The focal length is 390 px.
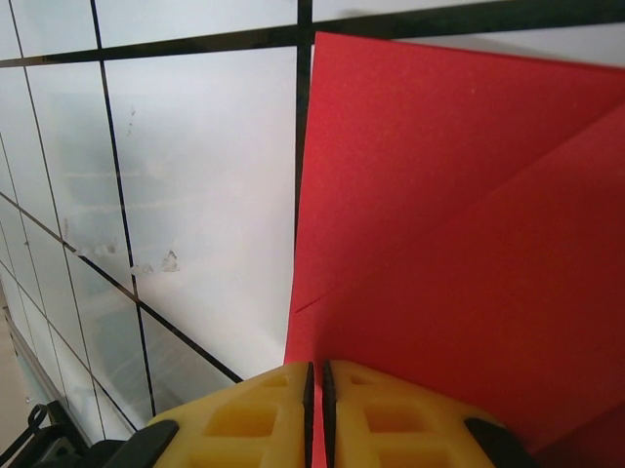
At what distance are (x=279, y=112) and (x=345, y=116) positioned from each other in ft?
0.065

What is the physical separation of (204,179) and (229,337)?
0.051m

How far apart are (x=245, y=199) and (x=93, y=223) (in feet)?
0.410

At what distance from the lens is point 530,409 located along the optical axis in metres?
0.061

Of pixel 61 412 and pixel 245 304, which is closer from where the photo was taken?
pixel 245 304

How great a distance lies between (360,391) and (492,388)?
0.023 meters

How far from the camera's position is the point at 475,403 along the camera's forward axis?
0.220 feet

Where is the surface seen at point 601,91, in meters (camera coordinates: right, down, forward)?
(0.035, -0.018, 0.046)

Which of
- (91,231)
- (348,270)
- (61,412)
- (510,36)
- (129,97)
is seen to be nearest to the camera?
(510,36)

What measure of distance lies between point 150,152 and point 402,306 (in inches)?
3.92

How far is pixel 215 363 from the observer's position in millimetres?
135

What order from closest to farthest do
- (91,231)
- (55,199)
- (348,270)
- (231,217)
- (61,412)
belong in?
(348,270) < (231,217) < (91,231) < (55,199) < (61,412)

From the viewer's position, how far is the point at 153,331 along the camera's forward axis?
16.7 cm

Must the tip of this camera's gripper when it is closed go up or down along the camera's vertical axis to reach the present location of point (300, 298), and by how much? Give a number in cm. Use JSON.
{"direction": "up", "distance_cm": 2.0}

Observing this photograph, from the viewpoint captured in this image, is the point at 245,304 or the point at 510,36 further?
the point at 245,304

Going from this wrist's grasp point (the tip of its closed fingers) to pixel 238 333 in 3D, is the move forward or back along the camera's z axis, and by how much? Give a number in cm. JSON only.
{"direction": "forward", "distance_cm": 2.6}

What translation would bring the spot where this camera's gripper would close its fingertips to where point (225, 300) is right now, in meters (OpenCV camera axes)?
(-0.029, -0.015, 0.027)

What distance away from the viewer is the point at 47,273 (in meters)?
0.287

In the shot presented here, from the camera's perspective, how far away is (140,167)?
13.7 cm

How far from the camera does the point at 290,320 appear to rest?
9.8cm

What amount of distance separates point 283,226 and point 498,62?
0.183 ft

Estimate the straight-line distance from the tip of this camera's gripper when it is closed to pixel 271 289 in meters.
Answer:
0.026

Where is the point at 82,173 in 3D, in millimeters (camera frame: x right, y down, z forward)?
(-108, -31, 180)

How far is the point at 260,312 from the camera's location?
0.354 ft

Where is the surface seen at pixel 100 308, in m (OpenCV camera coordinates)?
(-0.119, 0.040, 0.215)

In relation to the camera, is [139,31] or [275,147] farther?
[139,31]

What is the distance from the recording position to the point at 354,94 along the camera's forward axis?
6.8 centimetres
